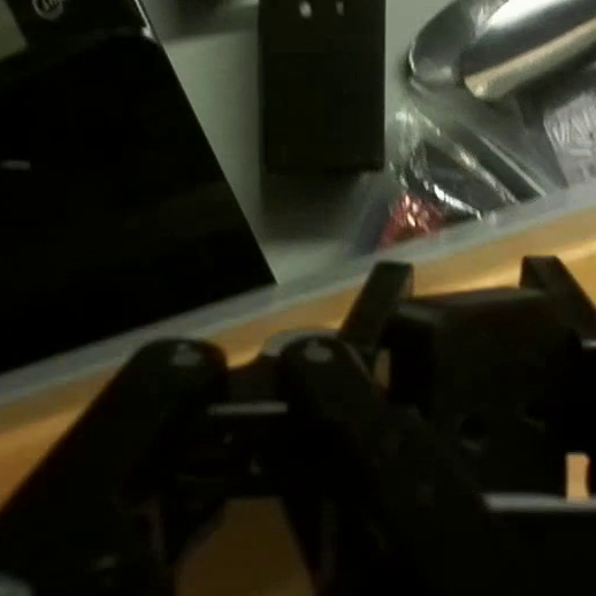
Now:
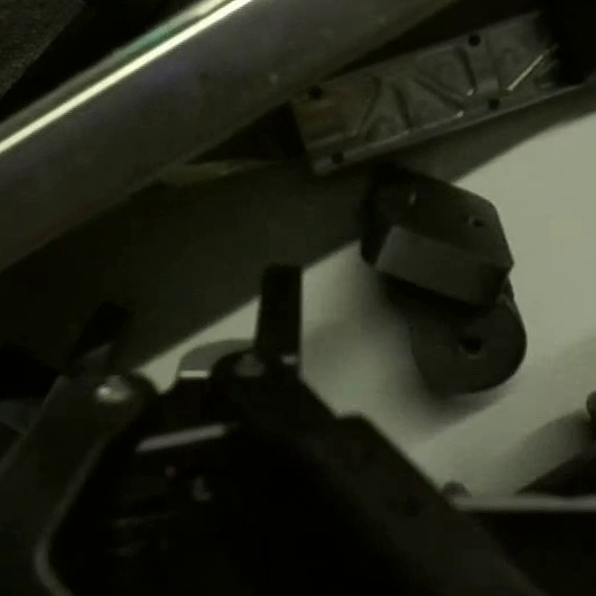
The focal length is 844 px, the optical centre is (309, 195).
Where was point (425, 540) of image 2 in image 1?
on the gripper
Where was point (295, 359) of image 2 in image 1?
on the gripper
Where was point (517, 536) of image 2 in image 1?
on the gripper
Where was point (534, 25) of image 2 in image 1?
out of view
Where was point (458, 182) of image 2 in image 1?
out of view
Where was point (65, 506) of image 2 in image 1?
on the gripper
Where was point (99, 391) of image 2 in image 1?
on the gripper
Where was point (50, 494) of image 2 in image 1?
on the gripper
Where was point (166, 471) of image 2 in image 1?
on the gripper
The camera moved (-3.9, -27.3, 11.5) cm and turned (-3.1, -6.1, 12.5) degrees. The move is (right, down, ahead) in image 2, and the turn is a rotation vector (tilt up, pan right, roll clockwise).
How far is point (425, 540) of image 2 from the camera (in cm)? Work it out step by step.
In image 1: it moves with the camera, so can't triangulate
Estimated depth: about 8.0 cm
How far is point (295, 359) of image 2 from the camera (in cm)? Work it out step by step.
In image 1: it moves with the camera, so can't triangulate
Estimated depth: about 12.7 cm
